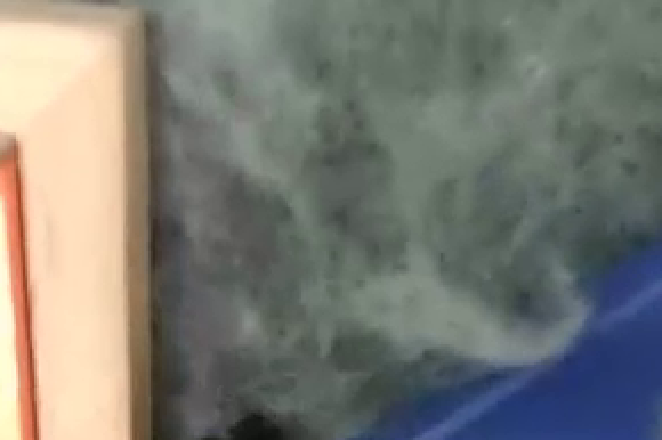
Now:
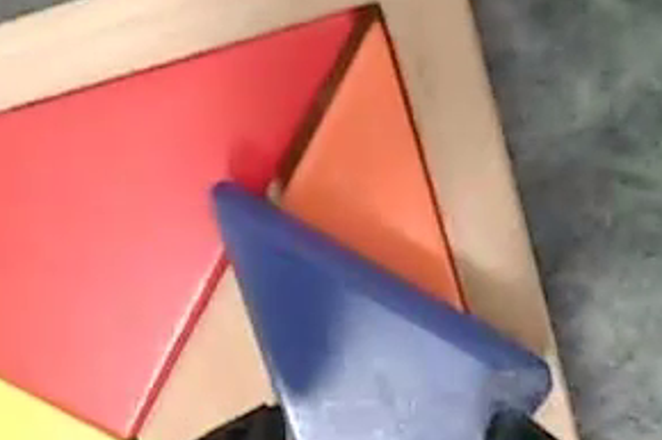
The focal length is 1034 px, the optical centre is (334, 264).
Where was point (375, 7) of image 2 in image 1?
[13, 142]
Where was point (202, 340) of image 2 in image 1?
out of view
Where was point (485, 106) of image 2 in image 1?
[121, 304]
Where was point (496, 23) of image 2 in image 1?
[176, 192]
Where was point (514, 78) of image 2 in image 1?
[181, 260]
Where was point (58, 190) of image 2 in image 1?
out of view
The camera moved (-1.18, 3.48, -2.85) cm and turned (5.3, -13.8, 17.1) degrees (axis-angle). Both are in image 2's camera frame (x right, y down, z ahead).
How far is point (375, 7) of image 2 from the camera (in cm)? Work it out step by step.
Same point in image 1: (13, 142)
Lens distortion: small
With the camera's turn undone = (13, 142) rotated by (-5.3, 13.8, -17.1) degrees = (263, 299)
Shift in y = 299 - 7 = 292 px
Pixels from centre = 299 - 264 = 35 px
Depth = (focal length * move down - pixels from centre * move ahead) / shift = (1034 * 3.48 - 35 * (-2.85)) / 292 = (3598.32 - (-99.75)) / 292 = 3698.07 / 292 = 12.7 cm
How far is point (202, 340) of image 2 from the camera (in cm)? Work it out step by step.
Same point in image 1: out of view, so can't triangulate
Depth by eye: about 14.5 cm
